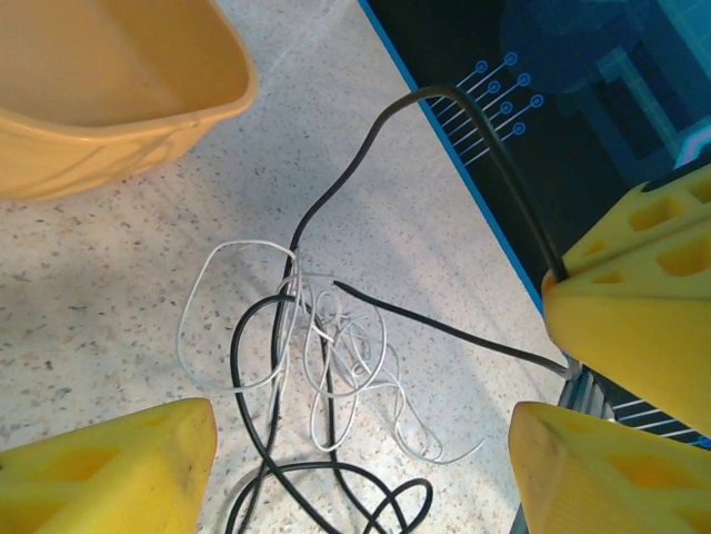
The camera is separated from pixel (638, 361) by 3 in.
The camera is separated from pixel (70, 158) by 6 in.
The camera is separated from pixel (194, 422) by 3 in.
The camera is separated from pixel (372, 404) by 11 in.
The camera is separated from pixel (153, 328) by 8 in.
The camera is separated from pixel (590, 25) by 22 in.
